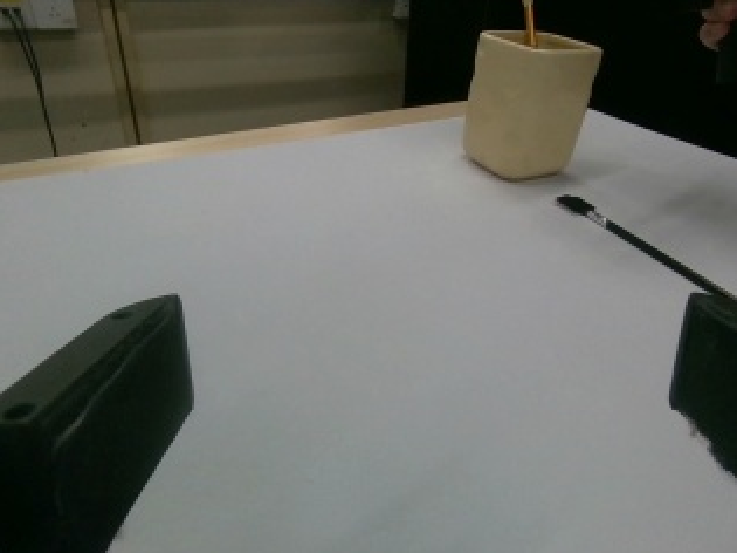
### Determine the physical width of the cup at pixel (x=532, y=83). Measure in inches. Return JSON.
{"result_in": 3.9}

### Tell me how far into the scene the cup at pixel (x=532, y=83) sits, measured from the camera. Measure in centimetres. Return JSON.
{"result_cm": 40.2}

